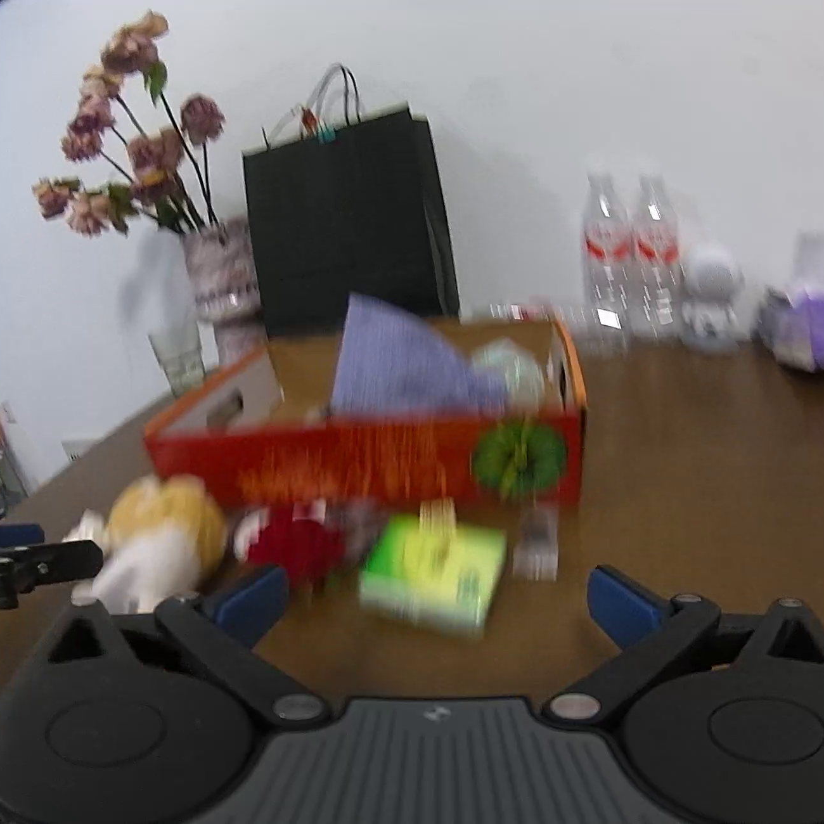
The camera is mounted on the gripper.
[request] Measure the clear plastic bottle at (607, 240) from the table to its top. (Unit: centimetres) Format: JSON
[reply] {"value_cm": 20.0}
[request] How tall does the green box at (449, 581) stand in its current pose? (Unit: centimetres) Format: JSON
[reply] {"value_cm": 2.7}
